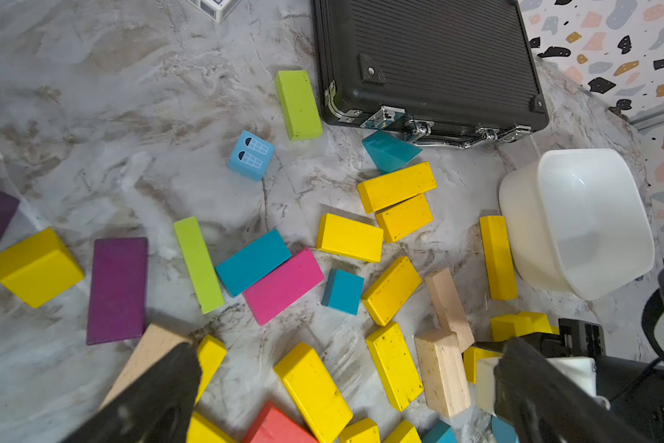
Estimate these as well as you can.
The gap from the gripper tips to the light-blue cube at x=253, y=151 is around 186 millimeters.
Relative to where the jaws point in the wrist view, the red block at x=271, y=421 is 149 millimeters down.
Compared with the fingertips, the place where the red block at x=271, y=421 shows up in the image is lower.
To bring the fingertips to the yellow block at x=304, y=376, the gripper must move 32 millimeters left, 126 millimeters down and 74 millimeters forward.
